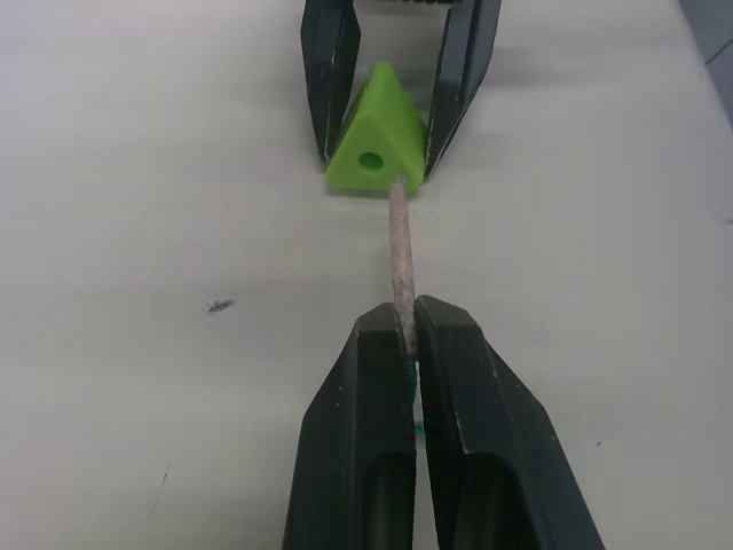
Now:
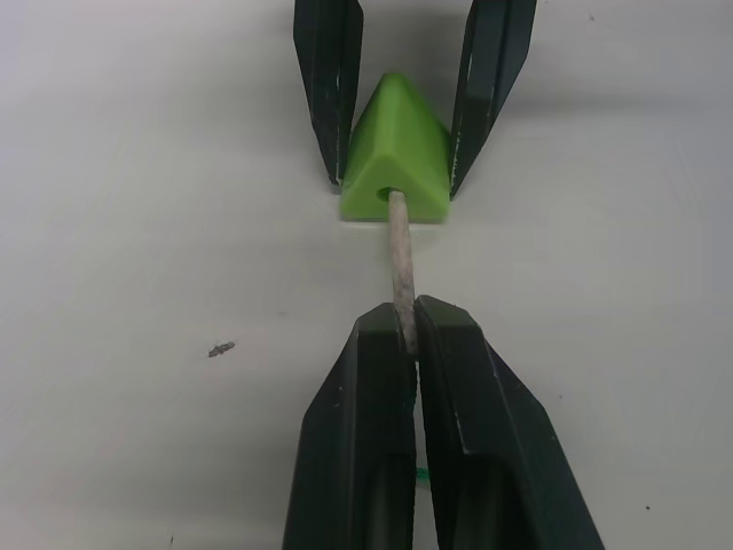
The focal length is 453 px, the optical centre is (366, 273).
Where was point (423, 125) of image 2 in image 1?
[405, 118]
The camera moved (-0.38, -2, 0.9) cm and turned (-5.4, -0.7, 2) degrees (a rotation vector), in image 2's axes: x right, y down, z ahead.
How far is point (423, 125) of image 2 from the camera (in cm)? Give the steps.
Same point in image 1: (405, 118)
Lens distortion: small
With the camera's turn undone = (405, 118) rotated by (5.4, 0.7, -2) degrees = (406, 67)
Parallax in y = 67 - 125 = -58 px
Pixels from centre = 67 - 273 = -206 px
Depth = (focal length · move down - pixels from centre · move ahead) / parallax = (453 · (-2) - (-206) · 0.9) / (-58) = (-906 - (-185.4)) / (-58) = -720.6 / (-58) = 12.4 cm
